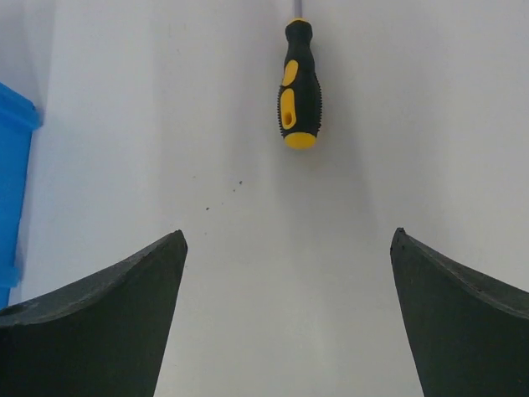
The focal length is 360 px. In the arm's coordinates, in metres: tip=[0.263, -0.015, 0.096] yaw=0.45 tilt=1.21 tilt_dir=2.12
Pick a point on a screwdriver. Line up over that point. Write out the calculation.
Screwdriver: at (300, 91)
Where the gripper would land: (321, 267)
Offset right in the picture ≈ -0.006 m
Offset up in the picture ≈ 0.111 m
Picture right, in the arm's axes = (cos(yaw), sin(yaw)) = (cos(0.45), sin(0.45)) = (0.900, 0.435)
Picture up, in the arm's axes = (-sin(yaw), cos(yaw)) = (-0.435, 0.900)
Move = offset right × picture right + offset up × picture up = -0.006 × (0.900, 0.435) + 0.111 × (-0.435, 0.900) = (-0.054, 0.097) m
Goal = tip + move = (0.263, -0.015) + (-0.054, 0.097) = (0.209, 0.082) m
Length of the move = √((-0.054)² + 0.097²) = 0.111 m
Lined up before the move (within 0.02 m)? 0.111 ≥ 0.02, so no
